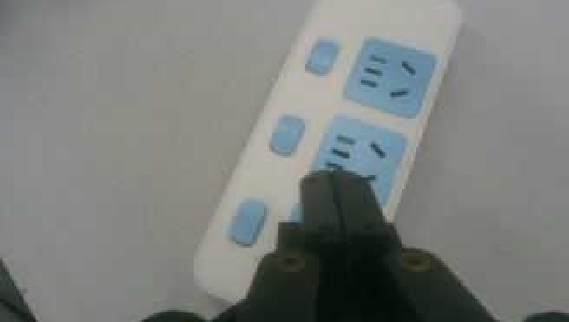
Seen from the camera, the surface at 181,122 lies at a depth of 20.9 centimetres.
The distance from the camera to the surface at 444,35 comes out to 17.1 centimetres.
Between the surface at 77,56 and the surface at 106,213, the one that lies farther from the camera is the surface at 77,56.
The distance of the surface at 181,122 from the surface at 444,35 is about 14.0 centimetres.
